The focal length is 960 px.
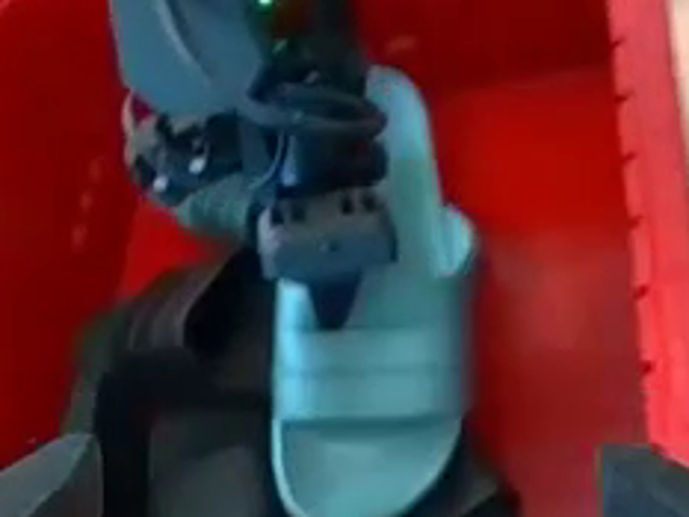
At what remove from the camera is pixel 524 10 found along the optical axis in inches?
24.82

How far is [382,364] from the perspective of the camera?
48.2cm

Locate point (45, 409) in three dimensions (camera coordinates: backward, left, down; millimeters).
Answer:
(-588, 189, 95)

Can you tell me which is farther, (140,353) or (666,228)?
(140,353)

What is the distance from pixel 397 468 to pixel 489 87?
306mm

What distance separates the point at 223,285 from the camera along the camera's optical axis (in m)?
0.598

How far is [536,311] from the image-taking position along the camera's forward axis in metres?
0.587

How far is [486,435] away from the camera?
1.825 ft

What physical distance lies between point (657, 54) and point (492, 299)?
0.226m

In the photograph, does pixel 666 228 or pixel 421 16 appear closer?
pixel 666 228

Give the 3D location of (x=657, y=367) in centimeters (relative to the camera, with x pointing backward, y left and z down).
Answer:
(-34.3, -11.0, 3.9)

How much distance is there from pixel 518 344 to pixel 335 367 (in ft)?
0.478

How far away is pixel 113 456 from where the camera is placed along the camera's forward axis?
1.874 feet

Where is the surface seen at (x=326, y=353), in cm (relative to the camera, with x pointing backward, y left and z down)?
(-48.3, 1.0, 4.8)

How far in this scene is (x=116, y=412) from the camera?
0.583 m

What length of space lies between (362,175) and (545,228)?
0.226 meters

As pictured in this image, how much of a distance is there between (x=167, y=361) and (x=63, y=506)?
498mm

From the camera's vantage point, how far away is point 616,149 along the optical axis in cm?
62.3

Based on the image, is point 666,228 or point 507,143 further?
point 507,143

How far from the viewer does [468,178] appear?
0.653m

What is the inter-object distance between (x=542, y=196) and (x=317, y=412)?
23.1cm
